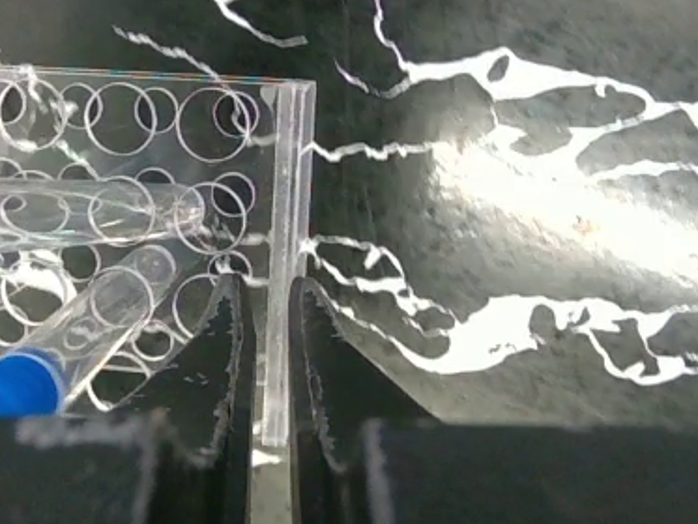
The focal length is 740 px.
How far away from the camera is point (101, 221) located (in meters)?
0.164

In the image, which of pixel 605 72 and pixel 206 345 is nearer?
pixel 206 345

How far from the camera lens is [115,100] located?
169 mm

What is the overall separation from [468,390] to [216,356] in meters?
0.102

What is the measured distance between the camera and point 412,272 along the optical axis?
182 mm

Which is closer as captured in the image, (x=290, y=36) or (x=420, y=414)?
(x=420, y=414)

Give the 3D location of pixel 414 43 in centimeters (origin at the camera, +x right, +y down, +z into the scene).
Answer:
(1.5, -5.0, 16.8)

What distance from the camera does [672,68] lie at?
0.169 meters

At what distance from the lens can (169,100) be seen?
169 mm

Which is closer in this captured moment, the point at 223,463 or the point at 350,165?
the point at 223,463

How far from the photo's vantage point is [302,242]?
178 mm

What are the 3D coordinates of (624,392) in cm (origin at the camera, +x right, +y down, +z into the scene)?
(6.7, 3.1, 18.8)

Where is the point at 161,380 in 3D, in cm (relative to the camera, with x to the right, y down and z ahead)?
(-2.4, 1.5, 9.2)

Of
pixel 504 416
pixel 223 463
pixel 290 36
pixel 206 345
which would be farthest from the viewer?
pixel 504 416

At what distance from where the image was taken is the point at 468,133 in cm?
17.3

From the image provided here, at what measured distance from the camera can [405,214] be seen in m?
0.178

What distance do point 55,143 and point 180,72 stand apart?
0.035 meters

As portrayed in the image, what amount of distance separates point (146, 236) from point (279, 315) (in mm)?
38

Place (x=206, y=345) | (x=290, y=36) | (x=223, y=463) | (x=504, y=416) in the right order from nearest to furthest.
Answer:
(x=223, y=463), (x=206, y=345), (x=290, y=36), (x=504, y=416)

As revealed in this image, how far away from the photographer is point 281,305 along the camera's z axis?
0.597 feet

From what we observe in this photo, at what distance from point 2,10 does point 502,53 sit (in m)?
0.120

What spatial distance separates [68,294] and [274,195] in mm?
59
